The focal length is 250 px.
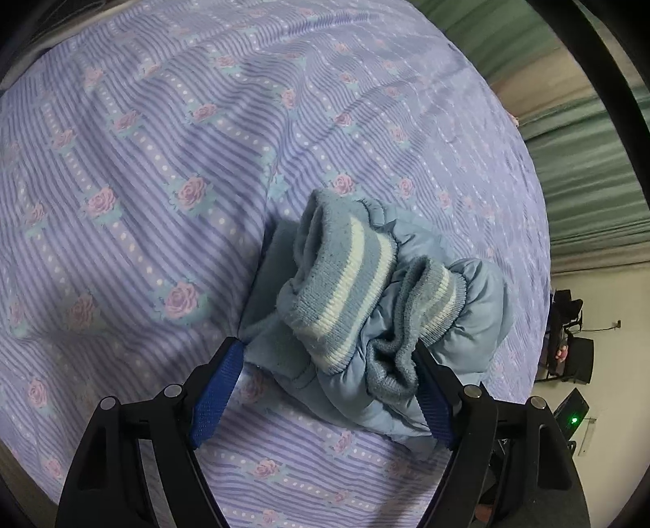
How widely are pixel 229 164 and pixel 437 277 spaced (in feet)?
0.45

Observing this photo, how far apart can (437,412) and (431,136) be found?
301mm

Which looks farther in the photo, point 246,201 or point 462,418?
point 246,201

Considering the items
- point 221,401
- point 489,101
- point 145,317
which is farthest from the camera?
point 489,101

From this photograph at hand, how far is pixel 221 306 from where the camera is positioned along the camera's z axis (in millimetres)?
132

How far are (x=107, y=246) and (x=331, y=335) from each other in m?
0.14

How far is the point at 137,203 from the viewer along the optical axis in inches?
4.60

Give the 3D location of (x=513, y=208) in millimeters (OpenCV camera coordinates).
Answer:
(387, -120, 400)

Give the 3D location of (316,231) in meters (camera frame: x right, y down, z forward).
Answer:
(-0.004, -0.015, 0.113)

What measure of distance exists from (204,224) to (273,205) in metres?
0.04

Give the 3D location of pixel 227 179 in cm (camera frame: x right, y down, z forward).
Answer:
(-6.1, -5.4, 14.2)

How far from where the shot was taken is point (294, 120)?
17.4 centimetres

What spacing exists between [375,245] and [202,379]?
9.5 cm

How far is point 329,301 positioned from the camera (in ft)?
0.34

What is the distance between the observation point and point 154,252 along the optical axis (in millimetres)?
119

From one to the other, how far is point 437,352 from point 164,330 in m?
0.15

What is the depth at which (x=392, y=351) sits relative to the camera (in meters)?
0.11

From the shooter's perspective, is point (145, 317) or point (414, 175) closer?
point (145, 317)

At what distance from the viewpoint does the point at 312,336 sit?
0.10 metres

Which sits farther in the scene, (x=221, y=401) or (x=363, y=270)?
(x=363, y=270)

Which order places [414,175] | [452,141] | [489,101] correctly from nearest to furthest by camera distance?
[414,175] → [452,141] → [489,101]

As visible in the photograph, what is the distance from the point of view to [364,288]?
0.11 metres

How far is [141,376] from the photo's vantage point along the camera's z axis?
0.10 meters
